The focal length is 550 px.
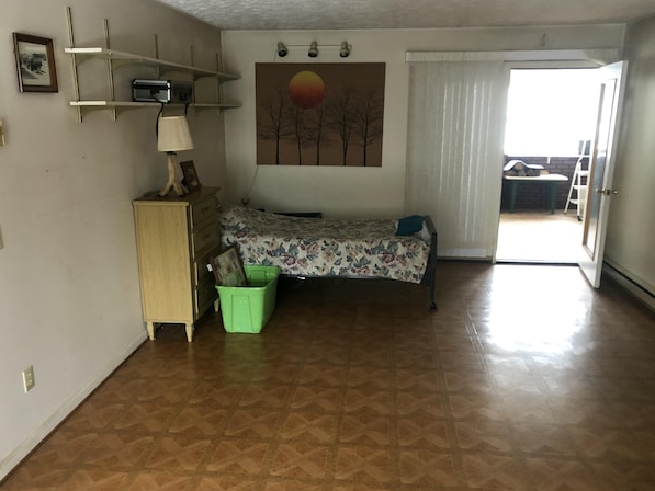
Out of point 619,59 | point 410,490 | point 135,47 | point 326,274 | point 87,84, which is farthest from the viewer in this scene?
point 619,59

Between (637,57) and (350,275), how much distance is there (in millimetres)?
3346

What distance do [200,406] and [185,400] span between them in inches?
4.3

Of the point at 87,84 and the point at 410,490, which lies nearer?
the point at 410,490

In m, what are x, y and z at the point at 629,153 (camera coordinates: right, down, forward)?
(2.82, -0.86, 5.15)

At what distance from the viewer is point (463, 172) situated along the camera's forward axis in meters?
5.73

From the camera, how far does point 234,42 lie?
570cm

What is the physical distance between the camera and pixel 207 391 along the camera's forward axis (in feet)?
10.5

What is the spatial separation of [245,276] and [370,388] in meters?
1.58

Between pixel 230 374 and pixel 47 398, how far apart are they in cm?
104

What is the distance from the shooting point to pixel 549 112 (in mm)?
9258

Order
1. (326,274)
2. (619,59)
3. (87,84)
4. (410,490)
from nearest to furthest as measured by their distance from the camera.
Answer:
(410,490) < (87,84) < (326,274) < (619,59)

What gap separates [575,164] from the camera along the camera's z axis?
904cm

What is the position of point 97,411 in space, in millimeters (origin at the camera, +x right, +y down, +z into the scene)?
(-1263, 911, 2984)

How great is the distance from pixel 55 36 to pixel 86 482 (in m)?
2.17

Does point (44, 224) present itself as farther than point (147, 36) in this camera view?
No

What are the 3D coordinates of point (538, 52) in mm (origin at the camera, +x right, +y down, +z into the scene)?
(2045, -1881, 5343)

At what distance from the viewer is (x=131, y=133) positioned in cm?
360

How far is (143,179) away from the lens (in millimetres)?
3796

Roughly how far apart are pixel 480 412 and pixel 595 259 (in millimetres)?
2788

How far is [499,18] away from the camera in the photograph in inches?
189

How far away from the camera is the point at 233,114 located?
19.4 feet

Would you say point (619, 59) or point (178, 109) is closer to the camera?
point (178, 109)
